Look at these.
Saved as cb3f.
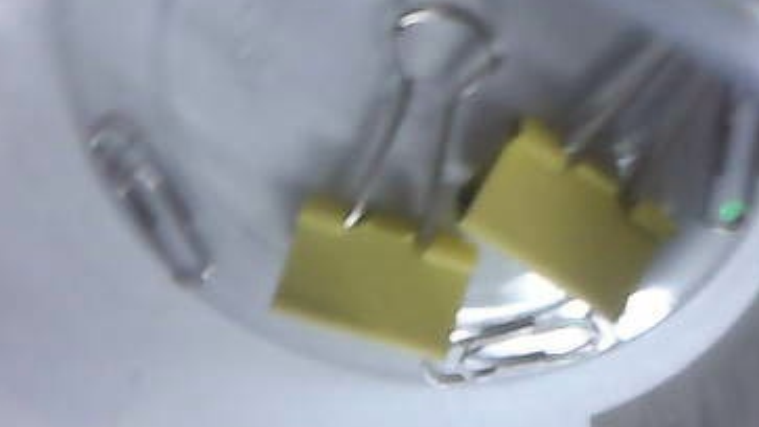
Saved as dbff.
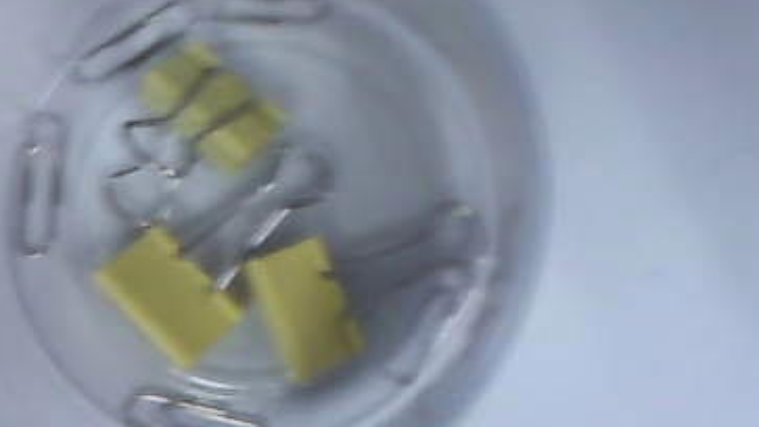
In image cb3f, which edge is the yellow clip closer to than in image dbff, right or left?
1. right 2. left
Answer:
1. right
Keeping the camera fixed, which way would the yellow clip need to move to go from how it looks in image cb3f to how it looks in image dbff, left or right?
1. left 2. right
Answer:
1. left
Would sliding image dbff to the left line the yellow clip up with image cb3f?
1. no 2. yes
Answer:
1. no
